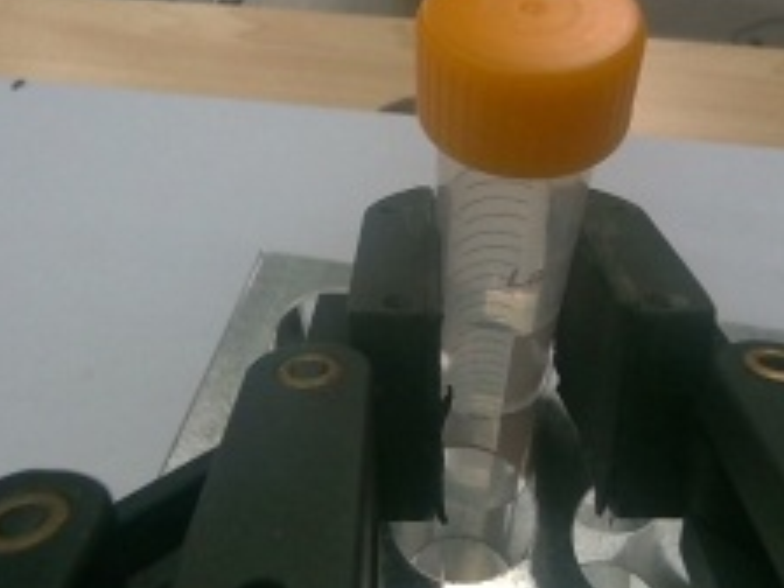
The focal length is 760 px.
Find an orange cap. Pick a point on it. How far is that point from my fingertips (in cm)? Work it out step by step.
Where the fingertips would meet: pixel (504, 306), depth: about 11.2 cm
Orange cap: pixel (530, 22), depth: about 5.9 cm
Ahead = object depth - fingertip depth = 5.9 - 11.2 = -5.3 cm
Right of the fingertips: about -0.2 cm
Down from the fingertips: about -2.5 cm
Total distance = sqrt(ahead^2 + right^2 + down^2) = sqrt((-5.3)^2 + (-0.2)^2 + (-2.5)^2) = 5.9 cm
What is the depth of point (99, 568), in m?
0.06
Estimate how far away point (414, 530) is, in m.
0.08
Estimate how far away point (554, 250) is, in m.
0.07
